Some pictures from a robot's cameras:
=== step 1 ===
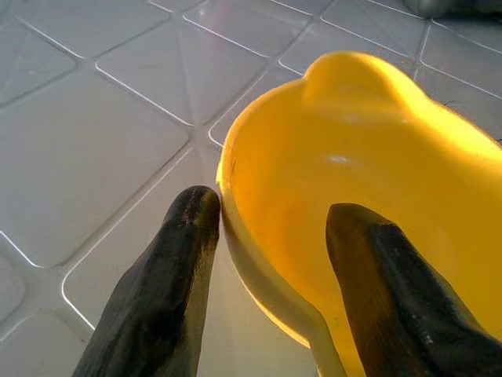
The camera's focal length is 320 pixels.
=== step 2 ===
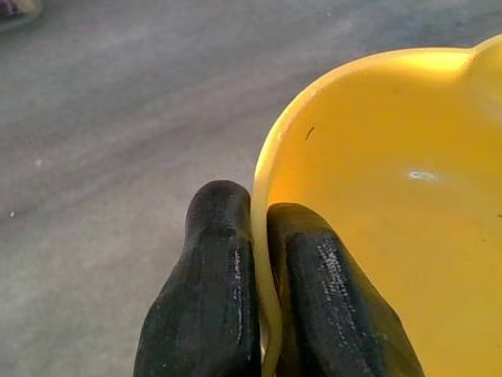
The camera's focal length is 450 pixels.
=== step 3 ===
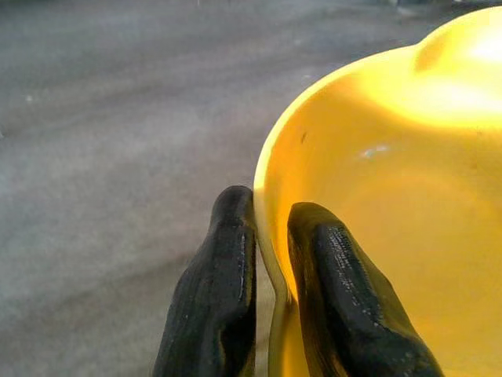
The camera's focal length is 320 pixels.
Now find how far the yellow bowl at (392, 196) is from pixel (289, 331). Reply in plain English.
My estimate is 9.1 centimeters.

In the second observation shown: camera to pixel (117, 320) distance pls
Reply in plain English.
The depth is 14.3 centimeters.

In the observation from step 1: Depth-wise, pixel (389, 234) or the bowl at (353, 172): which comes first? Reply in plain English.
pixel (389, 234)

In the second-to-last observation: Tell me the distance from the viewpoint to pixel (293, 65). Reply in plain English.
Approximately 22.3 centimeters.

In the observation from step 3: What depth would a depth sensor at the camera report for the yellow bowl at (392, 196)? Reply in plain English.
Approximately 14.5 centimeters.

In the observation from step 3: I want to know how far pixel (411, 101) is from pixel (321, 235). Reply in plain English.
Just about 9.3 centimeters.

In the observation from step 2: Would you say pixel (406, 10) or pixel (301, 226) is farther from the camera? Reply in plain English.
I'd go with pixel (406, 10).

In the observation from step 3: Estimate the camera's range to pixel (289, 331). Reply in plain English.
It's roughly 7.9 centimeters from the lens.

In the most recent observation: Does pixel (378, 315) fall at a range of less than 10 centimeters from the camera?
Yes.

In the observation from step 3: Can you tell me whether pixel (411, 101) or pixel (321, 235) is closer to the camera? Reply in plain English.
Pixel (321, 235) sits closer.

